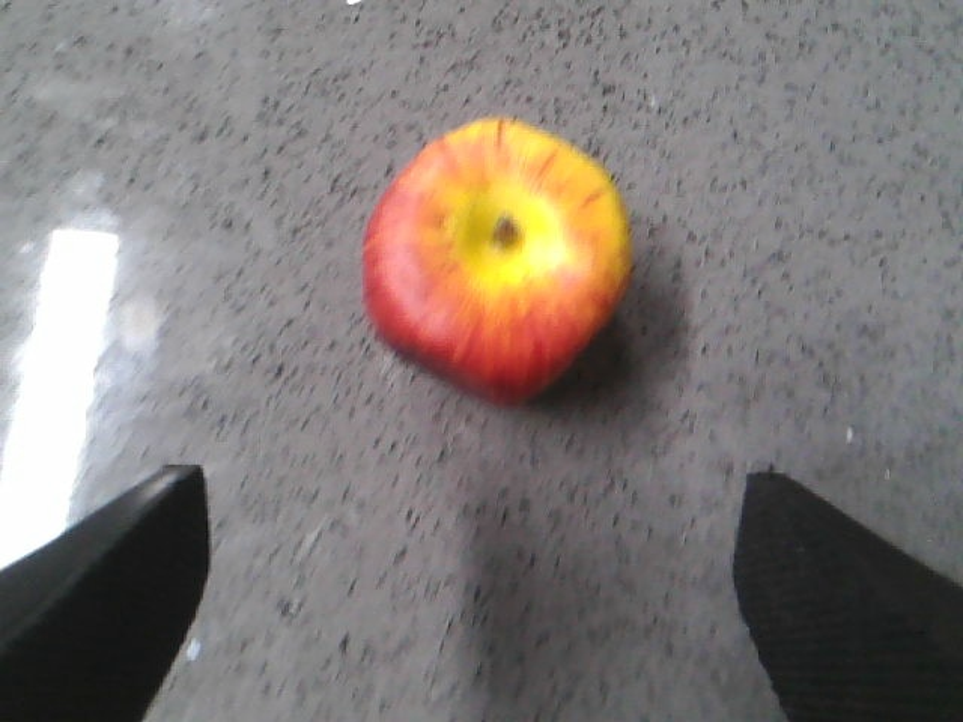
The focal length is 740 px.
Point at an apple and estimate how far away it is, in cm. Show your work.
Position in the image: (497, 269)
Endpoints: (430, 369), (563, 140)
Apparent size = √((563 − 430)² + (369 − 140)²) = 265 px
Real size ≈ 6.3 cm
Depth = focal length × real size ÷ apparent size = 740 × 6.3 ÷ 265 = 17.6 cm
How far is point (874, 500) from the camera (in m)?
0.226
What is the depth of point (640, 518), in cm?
22.1
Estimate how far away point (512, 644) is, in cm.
21.1
